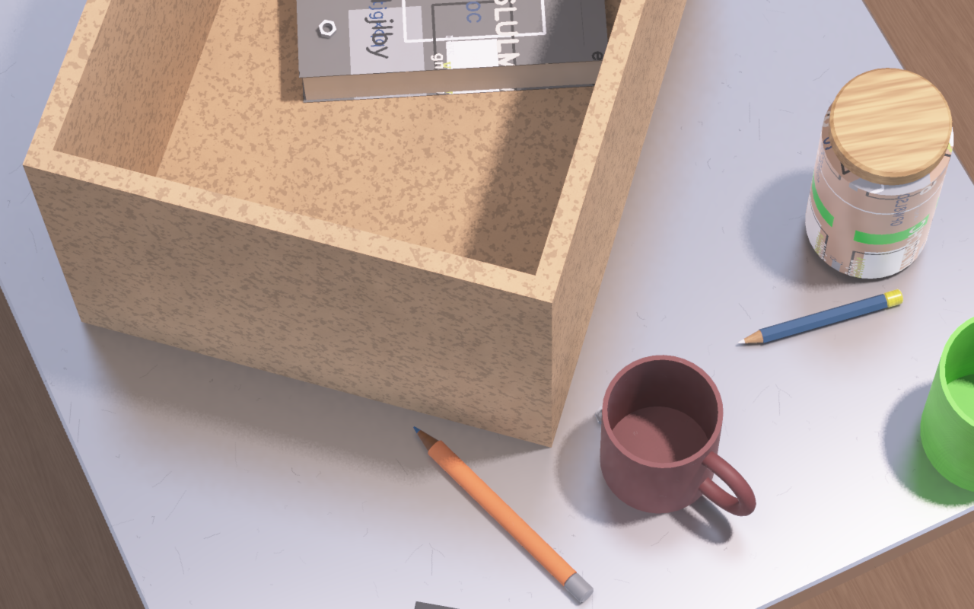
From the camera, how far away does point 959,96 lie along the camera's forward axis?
2.578 meters

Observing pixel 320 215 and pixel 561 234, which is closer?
pixel 561 234

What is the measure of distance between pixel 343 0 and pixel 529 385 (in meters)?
0.310

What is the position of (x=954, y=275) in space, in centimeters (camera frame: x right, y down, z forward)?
(28.7, -1.8, 180.2)

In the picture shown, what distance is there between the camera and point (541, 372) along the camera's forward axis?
1.657m

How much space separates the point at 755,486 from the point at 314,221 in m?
0.341

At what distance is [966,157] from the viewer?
2554 mm

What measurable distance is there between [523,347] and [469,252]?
7.57 inches

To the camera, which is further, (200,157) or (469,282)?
(200,157)

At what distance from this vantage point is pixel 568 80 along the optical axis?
1.849m

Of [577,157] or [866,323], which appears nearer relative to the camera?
[577,157]

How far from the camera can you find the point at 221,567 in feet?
5.699

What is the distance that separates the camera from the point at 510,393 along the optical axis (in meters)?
1.700

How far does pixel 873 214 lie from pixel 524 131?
0.812 feet

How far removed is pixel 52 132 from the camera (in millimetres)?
1607

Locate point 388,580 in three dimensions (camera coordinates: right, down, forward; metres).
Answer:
(-0.058, 0.163, 1.732)

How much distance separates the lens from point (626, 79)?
1642 mm
